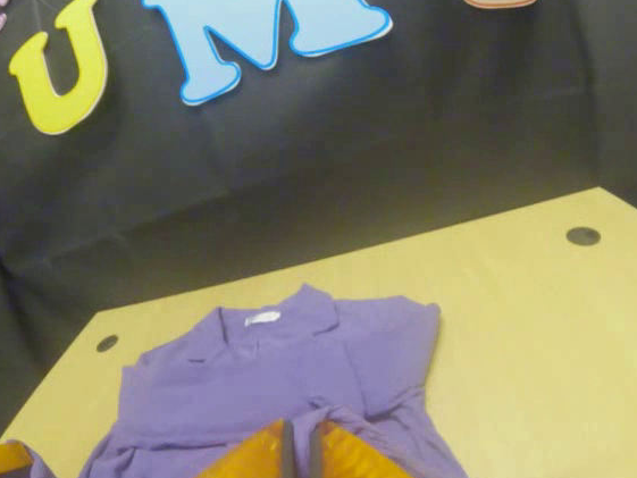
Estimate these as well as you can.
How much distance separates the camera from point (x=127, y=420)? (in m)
Looks like 0.355 m.

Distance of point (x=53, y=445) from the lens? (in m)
Approximately 0.336 m.

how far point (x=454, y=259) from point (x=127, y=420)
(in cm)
About 52.2 cm apart.

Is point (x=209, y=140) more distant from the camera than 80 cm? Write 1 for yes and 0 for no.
0

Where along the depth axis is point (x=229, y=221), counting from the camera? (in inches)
Its depth is about 24.9 in.

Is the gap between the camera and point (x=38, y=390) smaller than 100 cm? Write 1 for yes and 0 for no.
1

